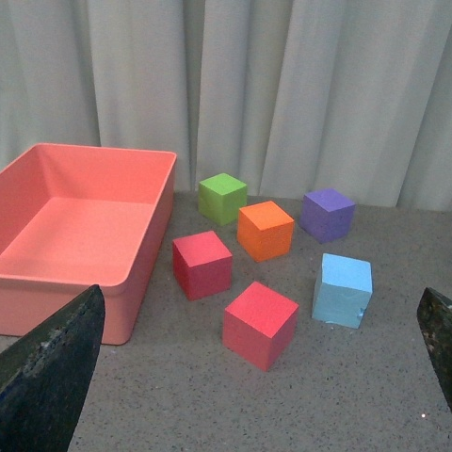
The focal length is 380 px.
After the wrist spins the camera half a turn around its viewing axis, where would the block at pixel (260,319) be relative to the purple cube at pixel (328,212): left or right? Right.
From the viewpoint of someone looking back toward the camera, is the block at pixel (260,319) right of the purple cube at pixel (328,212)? Yes.
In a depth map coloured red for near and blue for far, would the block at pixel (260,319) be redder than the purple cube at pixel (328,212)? Yes.
